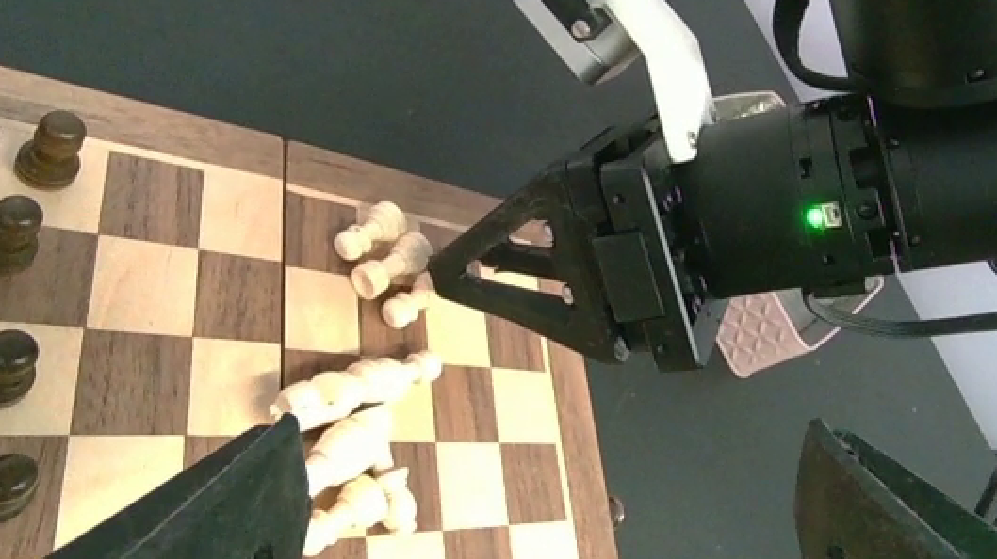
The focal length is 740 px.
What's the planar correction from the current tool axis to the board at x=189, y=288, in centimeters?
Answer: left by 12 centimetres, down by 5 centimetres
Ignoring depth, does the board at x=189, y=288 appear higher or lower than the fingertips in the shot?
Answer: higher
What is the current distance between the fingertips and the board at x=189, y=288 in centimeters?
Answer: ~18 centimetres
